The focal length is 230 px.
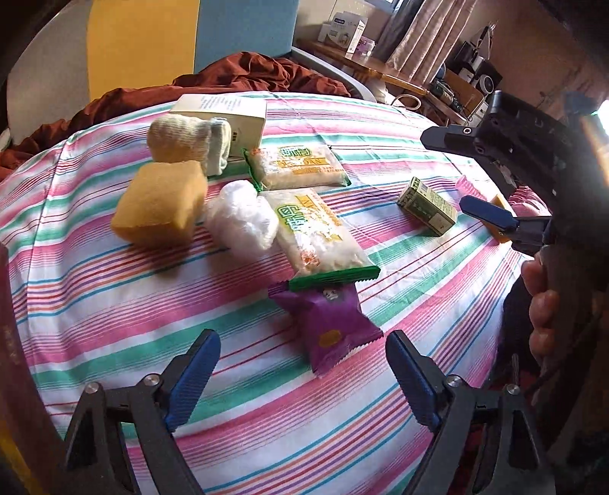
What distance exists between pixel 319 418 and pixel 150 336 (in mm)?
120

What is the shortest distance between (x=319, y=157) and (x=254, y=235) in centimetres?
13.9

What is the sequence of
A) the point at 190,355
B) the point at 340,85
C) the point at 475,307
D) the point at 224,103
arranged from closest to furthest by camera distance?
the point at 190,355 → the point at 224,103 → the point at 475,307 → the point at 340,85

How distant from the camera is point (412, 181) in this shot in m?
0.239

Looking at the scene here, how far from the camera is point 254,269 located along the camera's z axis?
16.6 cm

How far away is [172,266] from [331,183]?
0.562 feet

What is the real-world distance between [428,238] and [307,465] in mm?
252

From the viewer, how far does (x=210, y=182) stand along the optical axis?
0.636 ft

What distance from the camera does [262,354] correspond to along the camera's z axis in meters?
0.138

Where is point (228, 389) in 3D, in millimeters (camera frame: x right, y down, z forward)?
(-45, 74, 122)

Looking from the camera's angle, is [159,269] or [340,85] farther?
[340,85]

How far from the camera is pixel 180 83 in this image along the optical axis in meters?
0.339

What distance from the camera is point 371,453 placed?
0.388 ft

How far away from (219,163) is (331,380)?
0.191 m

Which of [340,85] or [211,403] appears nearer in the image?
[211,403]

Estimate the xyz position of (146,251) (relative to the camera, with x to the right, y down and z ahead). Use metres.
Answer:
(-0.117, -0.011, 0.146)

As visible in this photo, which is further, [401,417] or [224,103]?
[224,103]

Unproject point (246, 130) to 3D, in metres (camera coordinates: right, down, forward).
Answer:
(-0.054, -0.130, 0.192)

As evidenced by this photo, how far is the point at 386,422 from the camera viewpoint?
13.3 centimetres

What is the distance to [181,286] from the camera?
0.471ft

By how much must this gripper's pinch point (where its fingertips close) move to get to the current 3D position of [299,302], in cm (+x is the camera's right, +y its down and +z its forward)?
(-0.2, -1.4, 0.8)

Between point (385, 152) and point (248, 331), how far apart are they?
322mm

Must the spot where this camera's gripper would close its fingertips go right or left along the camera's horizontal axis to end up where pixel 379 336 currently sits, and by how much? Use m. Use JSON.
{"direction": "right", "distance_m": 0.052}

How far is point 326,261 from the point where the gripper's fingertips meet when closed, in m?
0.041

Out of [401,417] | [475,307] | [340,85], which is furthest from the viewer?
[340,85]

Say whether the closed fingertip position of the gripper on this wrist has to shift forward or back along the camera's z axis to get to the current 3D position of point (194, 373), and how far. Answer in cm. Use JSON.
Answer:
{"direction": "back", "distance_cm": 4.9}

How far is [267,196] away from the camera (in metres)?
0.183
